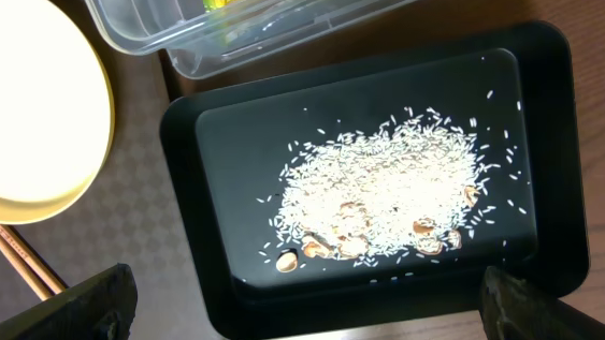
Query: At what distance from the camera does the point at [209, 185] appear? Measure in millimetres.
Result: 282 mm
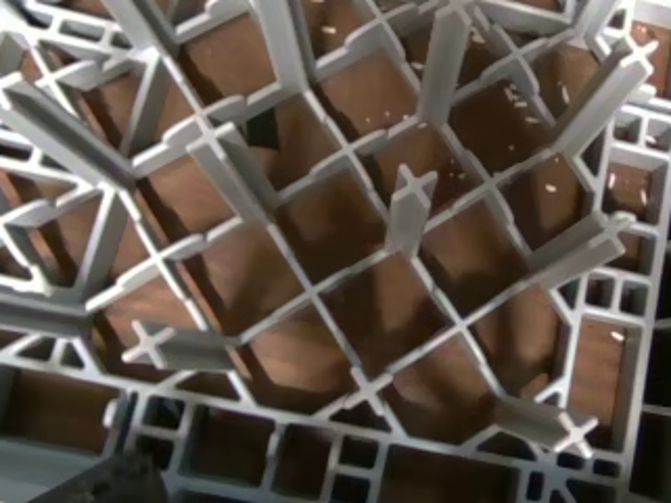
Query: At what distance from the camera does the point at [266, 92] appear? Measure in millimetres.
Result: 265 mm
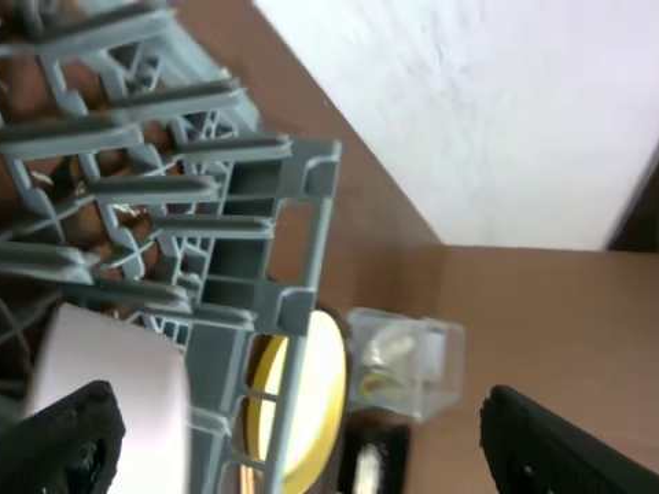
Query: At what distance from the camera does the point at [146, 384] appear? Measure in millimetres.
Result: 150 mm
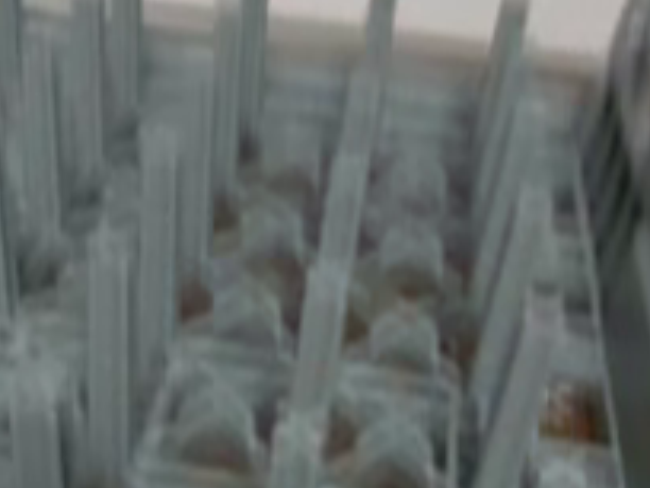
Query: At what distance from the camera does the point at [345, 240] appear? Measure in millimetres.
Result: 382 mm
